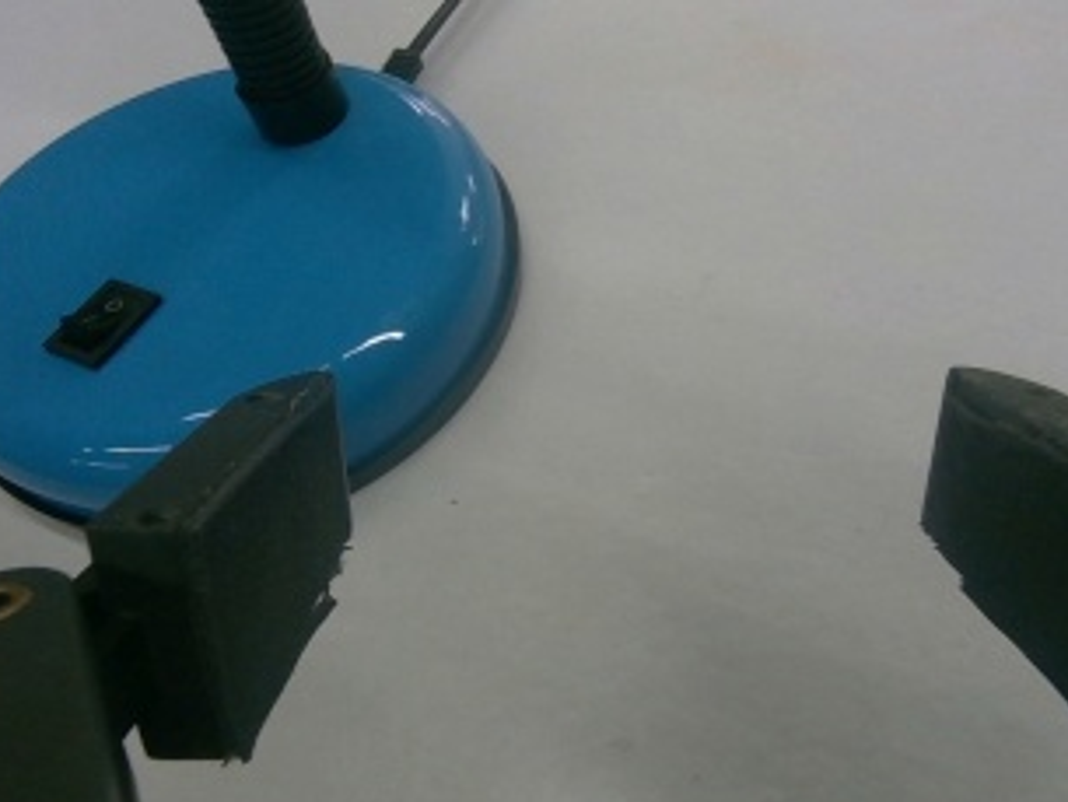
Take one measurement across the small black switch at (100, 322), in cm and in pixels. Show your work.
Actual span ≈ 1.9 cm
Edge pixels: (68, 355), (135, 288)
Apparent span = sqrt((135 - 68)^2 + (355 - 288)^2) = 95 px
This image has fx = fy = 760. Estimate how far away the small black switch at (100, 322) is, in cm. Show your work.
Depth = focal length * actual span / apparent span = 760 * 1.9 / 95 = 15.2 cm
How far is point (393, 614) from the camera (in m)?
0.150
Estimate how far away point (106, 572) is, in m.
0.066
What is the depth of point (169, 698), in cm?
6.8
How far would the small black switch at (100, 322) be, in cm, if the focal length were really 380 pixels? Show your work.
Depth = focal length * actual span / apparent span = 380 * 1.9 / 95 = 7.6 cm
